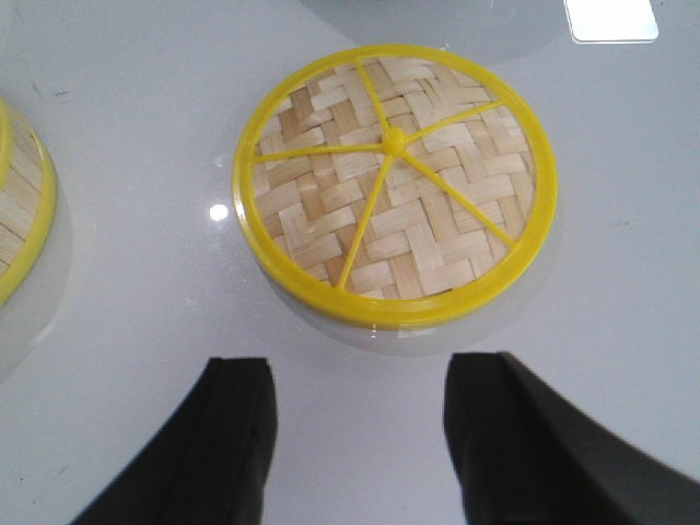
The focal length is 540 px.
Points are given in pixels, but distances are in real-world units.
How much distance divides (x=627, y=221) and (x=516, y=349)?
123 mm

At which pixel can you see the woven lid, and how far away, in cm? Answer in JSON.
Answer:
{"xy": [395, 186], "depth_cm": 34.2}

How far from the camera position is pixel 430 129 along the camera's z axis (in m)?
0.358

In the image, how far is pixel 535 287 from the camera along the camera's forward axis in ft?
1.148

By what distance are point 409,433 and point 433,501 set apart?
0.037 meters

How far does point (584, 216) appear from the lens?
0.371 meters

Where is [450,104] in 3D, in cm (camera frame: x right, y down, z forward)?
(7.2, -10.1, 37.6)

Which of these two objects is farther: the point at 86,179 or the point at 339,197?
the point at 86,179

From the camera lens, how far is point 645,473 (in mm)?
73

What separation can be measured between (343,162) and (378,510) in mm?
208

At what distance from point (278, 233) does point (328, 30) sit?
20.6 cm

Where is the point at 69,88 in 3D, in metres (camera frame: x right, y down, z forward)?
(-0.219, -0.128, 0.430)

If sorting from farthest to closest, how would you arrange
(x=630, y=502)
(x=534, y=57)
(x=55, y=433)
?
1. (x=534, y=57)
2. (x=55, y=433)
3. (x=630, y=502)

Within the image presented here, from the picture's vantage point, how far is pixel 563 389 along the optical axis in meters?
0.321

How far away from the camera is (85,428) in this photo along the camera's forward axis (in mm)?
318

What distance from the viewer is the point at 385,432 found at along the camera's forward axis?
0.313m

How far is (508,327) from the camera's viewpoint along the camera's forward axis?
339 mm

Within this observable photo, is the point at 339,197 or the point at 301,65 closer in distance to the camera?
the point at 339,197
